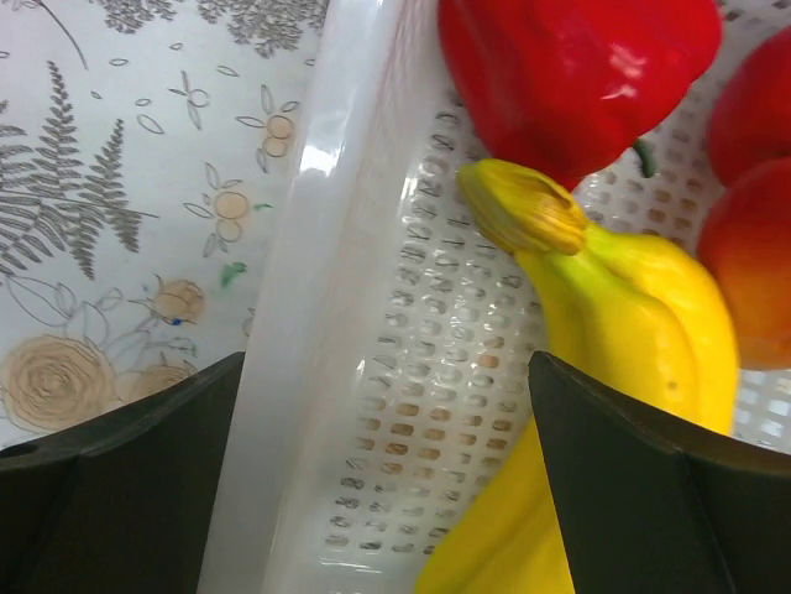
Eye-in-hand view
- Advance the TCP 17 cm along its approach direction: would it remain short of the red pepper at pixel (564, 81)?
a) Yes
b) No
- b) No
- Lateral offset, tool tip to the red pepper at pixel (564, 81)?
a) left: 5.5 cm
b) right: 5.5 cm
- b) right: 5.5 cm
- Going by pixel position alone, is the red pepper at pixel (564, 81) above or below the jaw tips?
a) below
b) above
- b) above
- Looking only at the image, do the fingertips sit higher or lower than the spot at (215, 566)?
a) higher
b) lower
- a) higher
